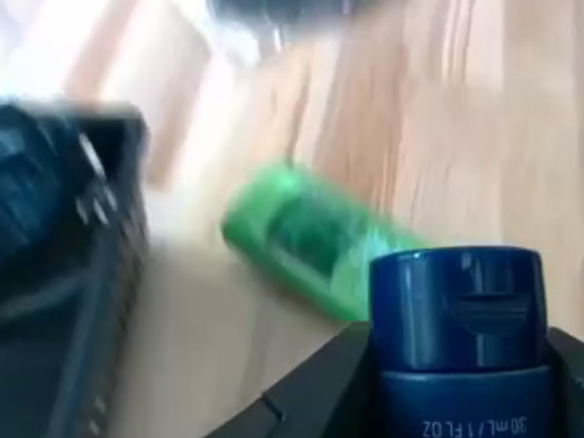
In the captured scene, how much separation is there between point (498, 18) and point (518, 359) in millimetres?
261

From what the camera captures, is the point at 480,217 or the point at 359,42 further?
the point at 359,42

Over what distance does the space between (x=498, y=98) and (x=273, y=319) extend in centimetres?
14.8

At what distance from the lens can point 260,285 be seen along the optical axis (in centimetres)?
22.6

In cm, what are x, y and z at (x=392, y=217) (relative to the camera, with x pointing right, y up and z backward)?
(4.1, 0.1, -23.7)

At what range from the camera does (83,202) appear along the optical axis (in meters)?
0.210

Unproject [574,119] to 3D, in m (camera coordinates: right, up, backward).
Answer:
(0.130, 0.047, -0.256)

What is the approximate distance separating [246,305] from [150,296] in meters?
0.036

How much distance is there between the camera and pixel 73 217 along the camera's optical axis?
0.212 m

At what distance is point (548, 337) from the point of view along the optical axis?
89 mm

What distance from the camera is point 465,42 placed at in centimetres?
28.8

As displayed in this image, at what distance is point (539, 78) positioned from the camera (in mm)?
271

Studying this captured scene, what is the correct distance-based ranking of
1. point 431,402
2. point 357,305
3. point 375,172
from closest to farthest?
point 431,402 < point 357,305 < point 375,172

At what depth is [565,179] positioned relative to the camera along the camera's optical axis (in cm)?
23.8

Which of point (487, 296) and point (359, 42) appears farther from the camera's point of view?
point (359, 42)

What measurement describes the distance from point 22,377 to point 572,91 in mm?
258

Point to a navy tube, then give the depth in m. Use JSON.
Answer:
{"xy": [455, 419], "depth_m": 0.076}

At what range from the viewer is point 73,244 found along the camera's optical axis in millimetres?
218
